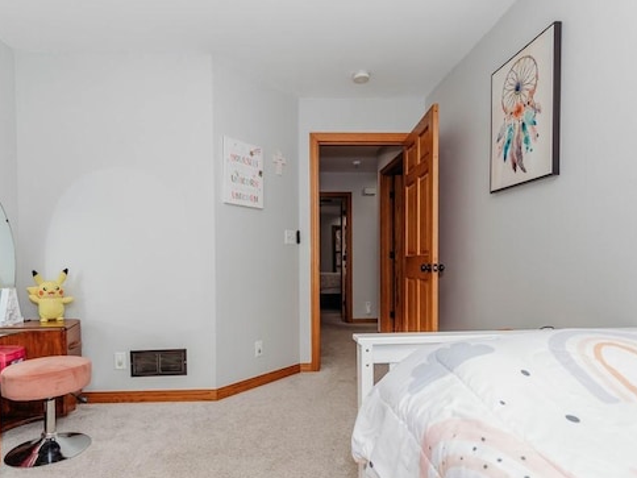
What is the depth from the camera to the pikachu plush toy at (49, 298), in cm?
249.8
